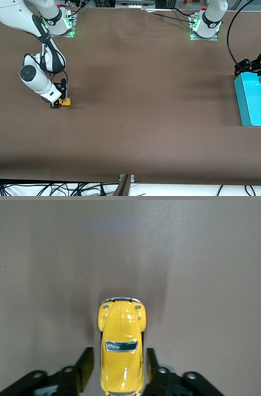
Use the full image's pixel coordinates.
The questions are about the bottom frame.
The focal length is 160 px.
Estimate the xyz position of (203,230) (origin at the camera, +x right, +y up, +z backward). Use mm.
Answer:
(73, 70, -161)

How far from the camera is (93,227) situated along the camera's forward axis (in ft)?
0.509

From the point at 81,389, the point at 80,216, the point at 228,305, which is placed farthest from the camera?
the point at 228,305

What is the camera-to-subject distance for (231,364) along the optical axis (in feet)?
0.605

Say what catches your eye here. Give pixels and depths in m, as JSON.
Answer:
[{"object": "yellow beetle car", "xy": [121, 339], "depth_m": 0.141}]

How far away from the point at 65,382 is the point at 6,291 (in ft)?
0.396

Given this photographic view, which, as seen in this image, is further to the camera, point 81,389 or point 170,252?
point 170,252

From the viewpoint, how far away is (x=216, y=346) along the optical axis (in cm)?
18.0

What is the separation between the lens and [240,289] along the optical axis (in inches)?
6.77

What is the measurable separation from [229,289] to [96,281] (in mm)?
143

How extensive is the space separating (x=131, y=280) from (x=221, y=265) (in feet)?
0.323

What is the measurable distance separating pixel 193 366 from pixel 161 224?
0.161m

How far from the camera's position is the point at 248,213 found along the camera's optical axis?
161mm

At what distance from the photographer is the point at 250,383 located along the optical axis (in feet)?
0.622

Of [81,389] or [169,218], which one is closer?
[81,389]

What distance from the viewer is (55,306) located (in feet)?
0.539

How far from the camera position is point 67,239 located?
0.510ft

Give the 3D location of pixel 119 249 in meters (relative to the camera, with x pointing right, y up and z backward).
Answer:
(-0.012, 0.049, -0.159)
